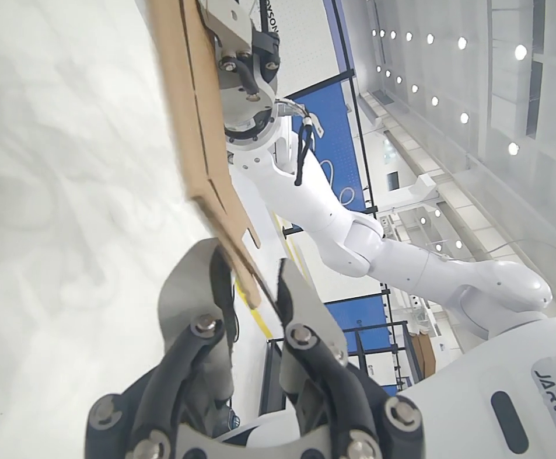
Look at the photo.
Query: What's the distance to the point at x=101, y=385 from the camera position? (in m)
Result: 0.25 m
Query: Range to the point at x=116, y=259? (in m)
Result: 0.32 m
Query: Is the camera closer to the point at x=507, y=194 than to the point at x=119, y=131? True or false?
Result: false
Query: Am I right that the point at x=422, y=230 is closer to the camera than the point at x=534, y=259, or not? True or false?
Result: false
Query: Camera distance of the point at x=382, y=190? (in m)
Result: 6.35 m
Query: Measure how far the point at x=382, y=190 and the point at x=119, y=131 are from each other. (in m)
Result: 6.50 m
